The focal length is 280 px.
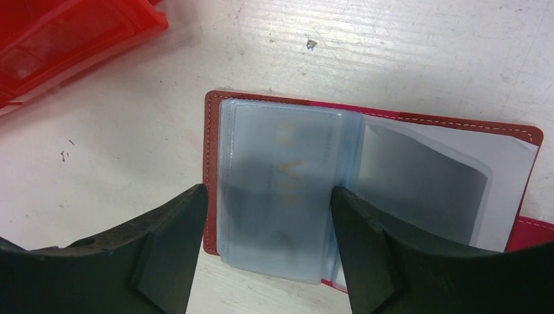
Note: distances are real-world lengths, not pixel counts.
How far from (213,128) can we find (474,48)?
134mm

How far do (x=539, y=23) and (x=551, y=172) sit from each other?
63 millimetres

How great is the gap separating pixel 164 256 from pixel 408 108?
121 mm

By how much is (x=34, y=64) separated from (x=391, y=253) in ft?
0.62

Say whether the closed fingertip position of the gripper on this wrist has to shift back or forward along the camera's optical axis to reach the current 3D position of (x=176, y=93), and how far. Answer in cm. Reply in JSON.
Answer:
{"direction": "forward", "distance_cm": 2.1}

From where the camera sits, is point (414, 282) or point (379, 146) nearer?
point (414, 282)

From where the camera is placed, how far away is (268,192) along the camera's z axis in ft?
0.49

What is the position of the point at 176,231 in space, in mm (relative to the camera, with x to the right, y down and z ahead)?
(-35, 26, 100)

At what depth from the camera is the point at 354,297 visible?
4.33 inches

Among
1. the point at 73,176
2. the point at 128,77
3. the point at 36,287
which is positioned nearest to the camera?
the point at 36,287

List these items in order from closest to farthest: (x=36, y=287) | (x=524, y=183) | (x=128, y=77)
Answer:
(x=36, y=287) < (x=524, y=183) < (x=128, y=77)

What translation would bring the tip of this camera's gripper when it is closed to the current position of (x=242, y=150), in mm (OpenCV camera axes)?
(-14, -21, -1)

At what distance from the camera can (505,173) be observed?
0.418 feet

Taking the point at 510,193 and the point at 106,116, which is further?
the point at 106,116

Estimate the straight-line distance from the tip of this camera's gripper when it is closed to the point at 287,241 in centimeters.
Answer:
3.0

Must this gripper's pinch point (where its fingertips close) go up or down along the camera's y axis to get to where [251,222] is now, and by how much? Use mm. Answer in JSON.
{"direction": "down", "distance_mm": 18}

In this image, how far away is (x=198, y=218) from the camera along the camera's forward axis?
0.13 m

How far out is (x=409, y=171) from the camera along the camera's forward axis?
14.0cm

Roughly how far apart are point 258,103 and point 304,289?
4.62 inches

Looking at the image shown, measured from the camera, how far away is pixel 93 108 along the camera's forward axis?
0.19 m

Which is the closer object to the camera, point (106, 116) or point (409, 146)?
point (409, 146)

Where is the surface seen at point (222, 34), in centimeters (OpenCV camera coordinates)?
(-2.8, -6.6, 15.3)

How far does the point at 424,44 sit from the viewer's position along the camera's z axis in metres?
0.13

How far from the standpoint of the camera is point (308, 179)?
14.4cm

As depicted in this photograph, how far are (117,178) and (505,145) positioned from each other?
0.23 metres

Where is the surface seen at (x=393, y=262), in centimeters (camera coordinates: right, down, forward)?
(3.2, 2.8, 7.5)

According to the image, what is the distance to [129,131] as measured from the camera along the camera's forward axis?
189 mm
